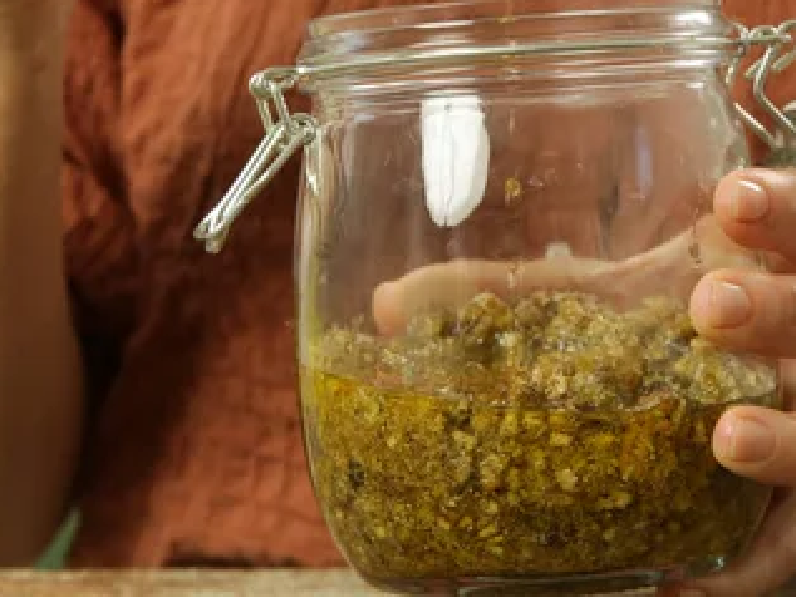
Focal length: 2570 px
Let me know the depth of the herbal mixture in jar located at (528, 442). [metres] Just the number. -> 0.55
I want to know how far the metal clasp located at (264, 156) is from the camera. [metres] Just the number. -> 0.61
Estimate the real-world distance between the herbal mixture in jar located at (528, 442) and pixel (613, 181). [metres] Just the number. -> 0.07
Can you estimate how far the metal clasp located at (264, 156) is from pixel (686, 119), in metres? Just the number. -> 0.10
